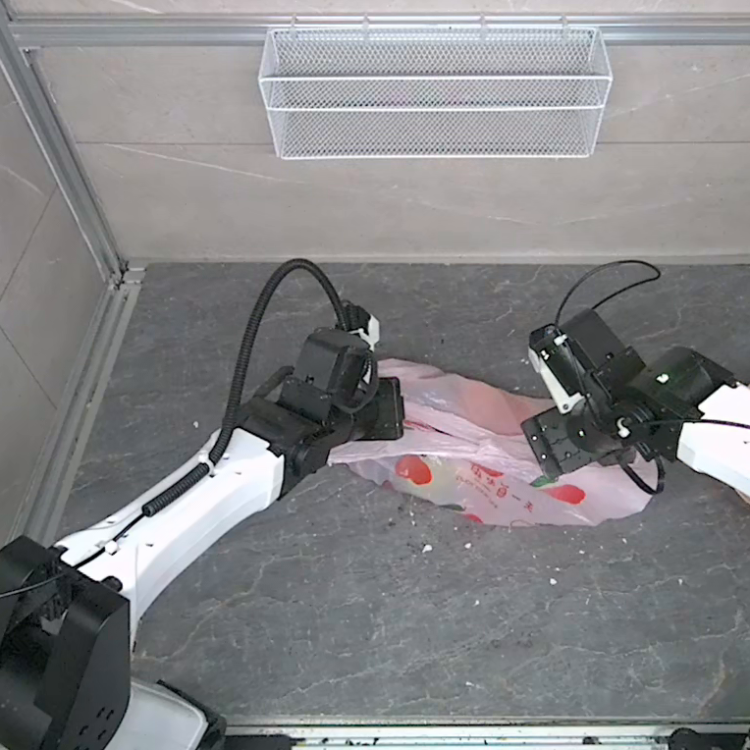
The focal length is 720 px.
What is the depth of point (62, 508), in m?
0.956
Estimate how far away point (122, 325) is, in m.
1.169
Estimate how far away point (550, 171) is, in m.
1.122
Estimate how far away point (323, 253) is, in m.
1.236
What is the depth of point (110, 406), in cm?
105.4
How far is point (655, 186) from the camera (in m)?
1.143
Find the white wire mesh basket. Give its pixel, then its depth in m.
(483, 74), 0.938 m
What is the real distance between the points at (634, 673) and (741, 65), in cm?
80.8
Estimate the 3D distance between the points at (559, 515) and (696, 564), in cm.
21.2
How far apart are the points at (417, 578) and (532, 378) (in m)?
0.351
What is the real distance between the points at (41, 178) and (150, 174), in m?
0.153
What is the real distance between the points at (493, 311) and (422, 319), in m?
0.116
